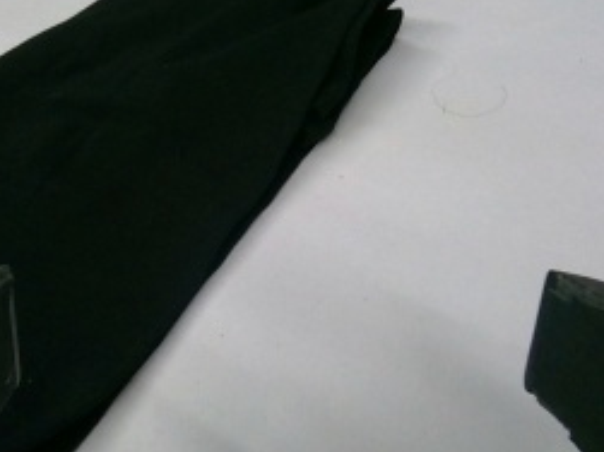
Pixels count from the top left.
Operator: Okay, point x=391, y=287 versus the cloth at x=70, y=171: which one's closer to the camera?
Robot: point x=391, y=287
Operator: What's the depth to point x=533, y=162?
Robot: 21.6 cm
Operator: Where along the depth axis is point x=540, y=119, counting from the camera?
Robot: 23.3 cm
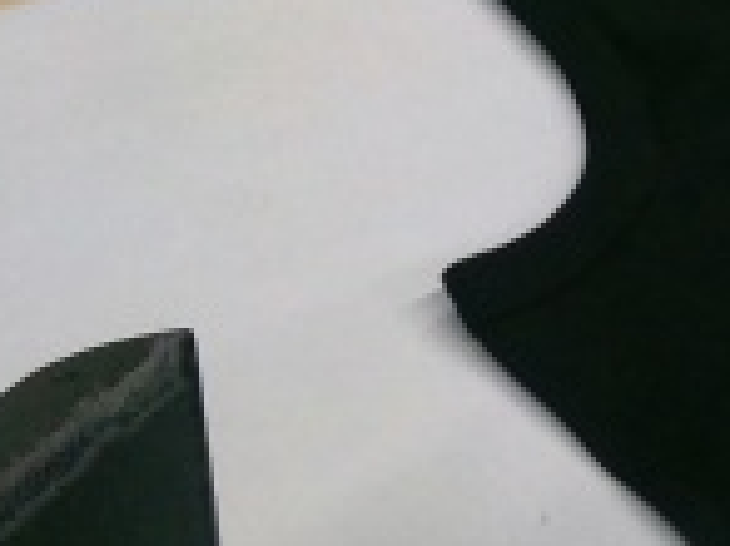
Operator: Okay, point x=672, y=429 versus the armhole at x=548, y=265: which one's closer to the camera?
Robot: point x=672, y=429
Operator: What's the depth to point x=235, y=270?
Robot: 28.5 cm
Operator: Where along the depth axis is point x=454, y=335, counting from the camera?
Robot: 26.2 cm
